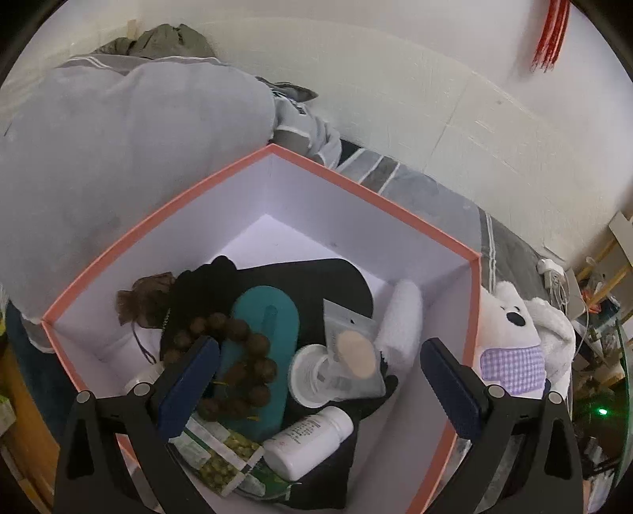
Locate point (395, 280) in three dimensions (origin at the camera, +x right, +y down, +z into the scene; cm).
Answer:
(11.3, 2.0, 33.8)

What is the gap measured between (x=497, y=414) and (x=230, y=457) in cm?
17.3

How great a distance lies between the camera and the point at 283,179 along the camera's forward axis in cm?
31.9

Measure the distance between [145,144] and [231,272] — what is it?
165 millimetres

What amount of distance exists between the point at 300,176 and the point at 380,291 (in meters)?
0.19

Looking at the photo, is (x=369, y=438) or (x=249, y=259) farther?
(x=249, y=259)

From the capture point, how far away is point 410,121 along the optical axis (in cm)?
53.2

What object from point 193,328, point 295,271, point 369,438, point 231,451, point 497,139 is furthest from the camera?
point 497,139

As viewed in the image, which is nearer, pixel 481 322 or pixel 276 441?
pixel 276 441

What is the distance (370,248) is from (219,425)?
27.2 cm

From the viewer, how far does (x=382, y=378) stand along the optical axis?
0.23 m

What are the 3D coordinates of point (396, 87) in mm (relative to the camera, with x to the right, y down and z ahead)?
(205, -465, 480)

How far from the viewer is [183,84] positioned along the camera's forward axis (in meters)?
0.16

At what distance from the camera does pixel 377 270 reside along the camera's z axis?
34.3cm

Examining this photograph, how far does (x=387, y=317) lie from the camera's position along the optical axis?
0.30 m

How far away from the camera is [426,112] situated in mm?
494

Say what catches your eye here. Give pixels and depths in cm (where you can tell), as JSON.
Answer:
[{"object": "white pill bottle", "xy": [309, 439], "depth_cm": 15.4}, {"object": "pink-rimmed white box", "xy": [356, 186], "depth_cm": 27.4}, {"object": "green pea packet", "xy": [218, 455], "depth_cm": 12.9}, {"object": "white plush bear", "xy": [510, 356], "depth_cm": 20.4}, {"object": "teal slipper", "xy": [273, 316], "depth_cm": 21.5}, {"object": "brown bead string", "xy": [253, 368]}]

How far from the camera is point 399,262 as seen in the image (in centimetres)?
31.2
